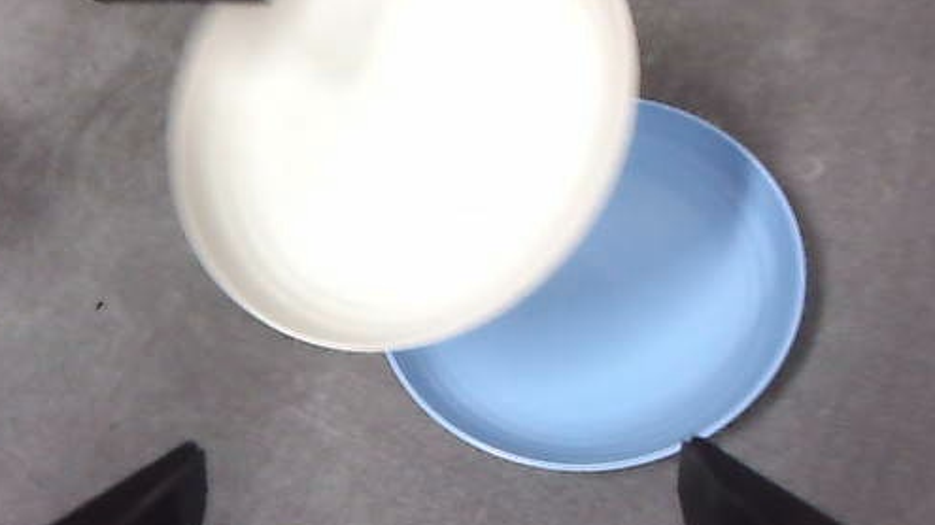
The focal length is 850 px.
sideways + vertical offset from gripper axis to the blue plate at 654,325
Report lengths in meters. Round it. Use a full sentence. It's 0.10 m to the right and 0.10 m down in the gripper's frame.
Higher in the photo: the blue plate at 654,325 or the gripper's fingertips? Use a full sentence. The blue plate at 654,325 is higher in the photo.
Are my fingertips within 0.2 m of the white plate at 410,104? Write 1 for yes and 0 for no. 0
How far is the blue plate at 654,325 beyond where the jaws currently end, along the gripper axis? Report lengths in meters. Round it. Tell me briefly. 0.26 m ahead.
